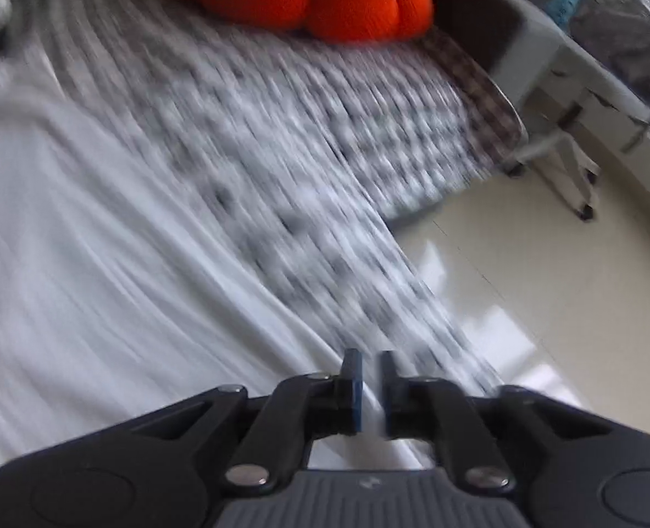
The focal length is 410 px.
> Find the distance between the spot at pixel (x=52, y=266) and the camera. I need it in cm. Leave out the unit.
16.3
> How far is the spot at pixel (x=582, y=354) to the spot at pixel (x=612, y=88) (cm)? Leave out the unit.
73.8
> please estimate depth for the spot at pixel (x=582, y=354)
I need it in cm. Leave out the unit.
81.3
